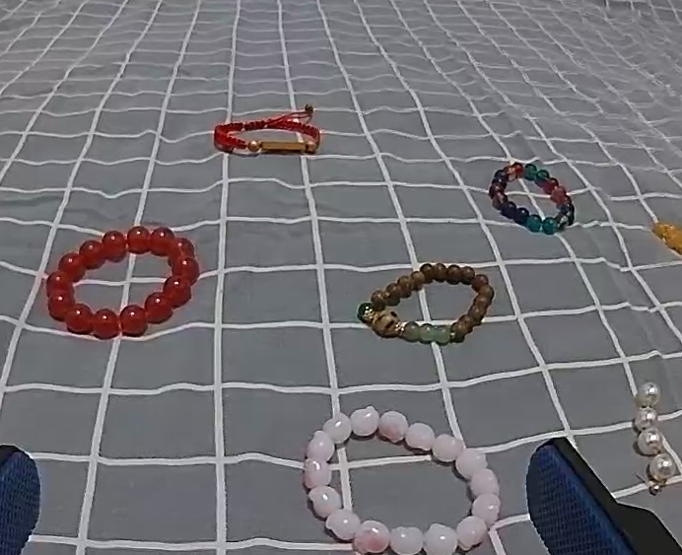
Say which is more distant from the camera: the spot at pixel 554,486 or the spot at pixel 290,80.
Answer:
spot at pixel 290,80
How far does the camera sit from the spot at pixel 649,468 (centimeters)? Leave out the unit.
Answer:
22.8
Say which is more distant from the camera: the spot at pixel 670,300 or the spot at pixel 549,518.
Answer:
spot at pixel 670,300
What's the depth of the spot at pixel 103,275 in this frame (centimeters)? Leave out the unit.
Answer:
29.2
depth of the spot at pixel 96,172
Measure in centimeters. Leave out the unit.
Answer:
35.4
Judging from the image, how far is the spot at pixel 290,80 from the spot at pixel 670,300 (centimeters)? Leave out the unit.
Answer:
34.4
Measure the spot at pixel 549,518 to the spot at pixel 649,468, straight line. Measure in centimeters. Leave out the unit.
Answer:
16.1
